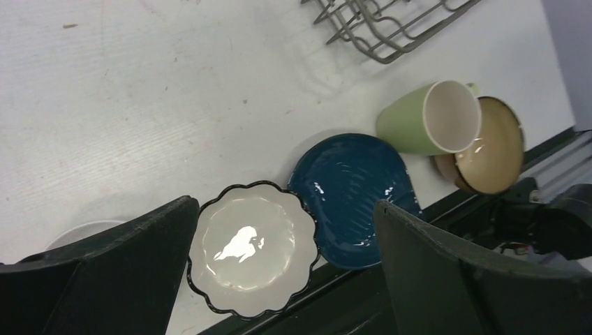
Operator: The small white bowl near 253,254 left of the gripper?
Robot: yes
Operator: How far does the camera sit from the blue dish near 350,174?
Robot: 363 millimeters
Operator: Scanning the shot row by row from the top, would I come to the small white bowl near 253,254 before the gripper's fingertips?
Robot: no
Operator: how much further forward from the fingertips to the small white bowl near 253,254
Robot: 65 millimeters
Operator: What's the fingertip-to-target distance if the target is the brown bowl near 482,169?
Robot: 399 millimeters
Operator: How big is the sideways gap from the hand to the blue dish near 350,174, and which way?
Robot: right 71 millimeters
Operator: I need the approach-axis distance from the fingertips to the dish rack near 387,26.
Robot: 339 millimeters
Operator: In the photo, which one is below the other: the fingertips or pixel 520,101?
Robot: the fingertips
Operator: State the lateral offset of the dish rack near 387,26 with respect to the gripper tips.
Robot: right 131 millimeters
